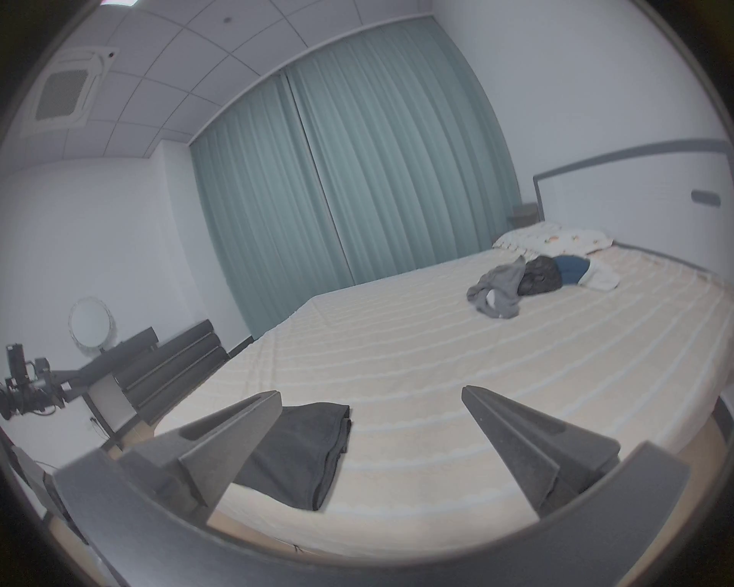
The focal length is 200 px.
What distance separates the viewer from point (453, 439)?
0.26m

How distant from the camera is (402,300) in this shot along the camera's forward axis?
0.92 m

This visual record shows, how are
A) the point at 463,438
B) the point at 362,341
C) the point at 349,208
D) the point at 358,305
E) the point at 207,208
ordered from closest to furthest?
the point at 463,438
the point at 362,341
the point at 358,305
the point at 349,208
the point at 207,208

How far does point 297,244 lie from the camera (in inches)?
74.87

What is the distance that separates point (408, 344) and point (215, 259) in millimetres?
2590

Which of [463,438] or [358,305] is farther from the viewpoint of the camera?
[358,305]

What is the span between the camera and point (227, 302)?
2155 millimetres

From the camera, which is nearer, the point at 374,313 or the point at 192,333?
the point at 374,313

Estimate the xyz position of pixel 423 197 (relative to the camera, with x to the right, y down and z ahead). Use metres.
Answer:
(0.491, -0.826, 1.555)

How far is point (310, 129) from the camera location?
4.915ft

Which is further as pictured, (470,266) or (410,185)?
(410,185)

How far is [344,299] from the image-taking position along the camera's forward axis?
1.30 metres

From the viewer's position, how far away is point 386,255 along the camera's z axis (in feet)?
5.82

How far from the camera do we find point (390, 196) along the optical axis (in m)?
1.60

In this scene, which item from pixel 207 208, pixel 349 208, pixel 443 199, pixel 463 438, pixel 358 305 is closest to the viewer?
pixel 463 438

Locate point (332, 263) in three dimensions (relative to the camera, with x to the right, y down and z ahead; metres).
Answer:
(-0.333, -0.298, 1.896)

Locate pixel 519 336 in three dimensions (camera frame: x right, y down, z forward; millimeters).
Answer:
(378, 105, 409)

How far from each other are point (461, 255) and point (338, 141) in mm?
1514

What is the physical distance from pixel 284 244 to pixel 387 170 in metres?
1.23

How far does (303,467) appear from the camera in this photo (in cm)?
26.4

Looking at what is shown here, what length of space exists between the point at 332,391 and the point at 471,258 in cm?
120.9

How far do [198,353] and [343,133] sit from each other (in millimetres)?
2614

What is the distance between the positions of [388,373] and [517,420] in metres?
0.45
